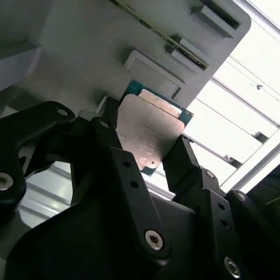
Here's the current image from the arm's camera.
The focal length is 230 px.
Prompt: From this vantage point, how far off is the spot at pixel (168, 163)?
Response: 148 mm

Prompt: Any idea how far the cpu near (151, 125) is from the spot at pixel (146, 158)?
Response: 23 mm

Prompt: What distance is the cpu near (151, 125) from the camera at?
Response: 141 mm

